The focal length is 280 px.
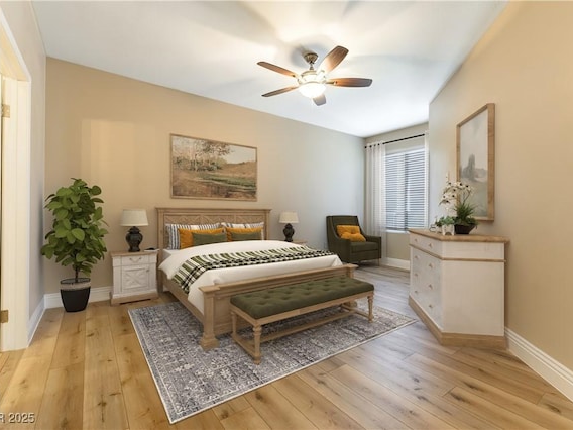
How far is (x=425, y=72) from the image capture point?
11.7 ft

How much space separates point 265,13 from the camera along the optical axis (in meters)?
2.61

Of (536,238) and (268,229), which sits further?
(268,229)

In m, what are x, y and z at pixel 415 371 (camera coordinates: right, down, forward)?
(0.97, 1.17, 2.07)

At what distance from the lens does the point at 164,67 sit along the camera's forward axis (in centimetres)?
372

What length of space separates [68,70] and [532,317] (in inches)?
219

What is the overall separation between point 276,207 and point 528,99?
406 cm

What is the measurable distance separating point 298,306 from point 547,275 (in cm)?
190

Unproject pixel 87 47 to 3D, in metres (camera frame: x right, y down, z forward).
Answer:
(-2.26, -1.90, 3.35)

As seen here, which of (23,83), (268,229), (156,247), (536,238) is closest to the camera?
(536,238)

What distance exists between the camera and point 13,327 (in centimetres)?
247

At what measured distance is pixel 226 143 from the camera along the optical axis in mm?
4911

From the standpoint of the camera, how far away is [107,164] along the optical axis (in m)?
3.95

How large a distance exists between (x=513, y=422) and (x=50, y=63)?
18.2ft

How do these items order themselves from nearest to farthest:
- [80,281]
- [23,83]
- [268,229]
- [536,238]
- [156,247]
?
[536,238] → [23,83] → [80,281] → [156,247] → [268,229]

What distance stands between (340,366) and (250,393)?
71 cm

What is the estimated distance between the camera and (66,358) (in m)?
2.35

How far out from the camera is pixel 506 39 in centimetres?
245

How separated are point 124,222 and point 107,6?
2.31m

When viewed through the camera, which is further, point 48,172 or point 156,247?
point 156,247

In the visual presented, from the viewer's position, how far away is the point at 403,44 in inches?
118

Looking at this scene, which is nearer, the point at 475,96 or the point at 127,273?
the point at 475,96

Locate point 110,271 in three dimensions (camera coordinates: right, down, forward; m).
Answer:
(-2.37, 0.75, 3.96)
